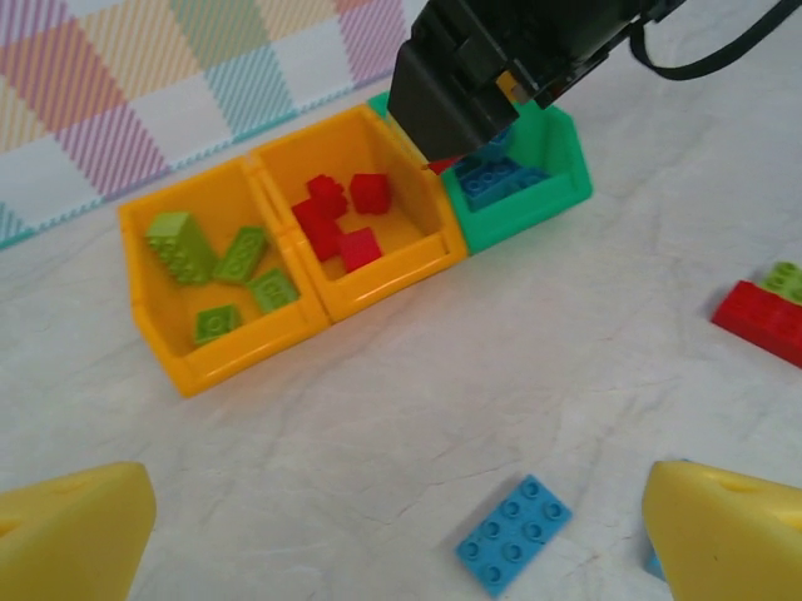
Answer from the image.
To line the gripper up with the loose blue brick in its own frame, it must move 16.2 cm down.
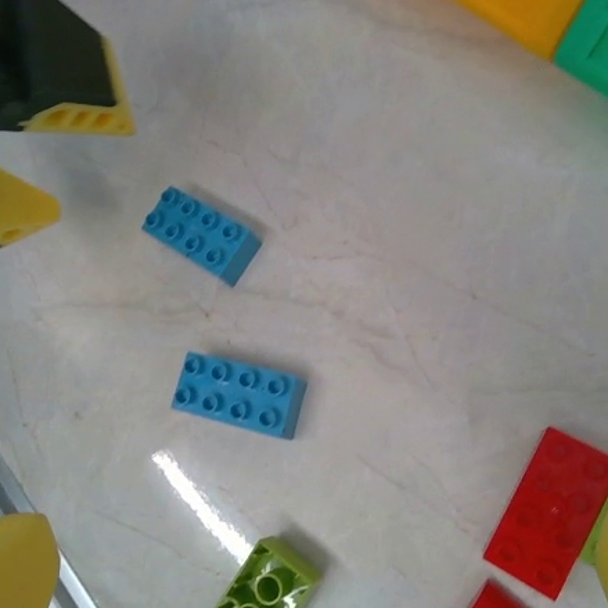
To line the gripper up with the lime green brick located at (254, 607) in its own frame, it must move 14.6 cm down.
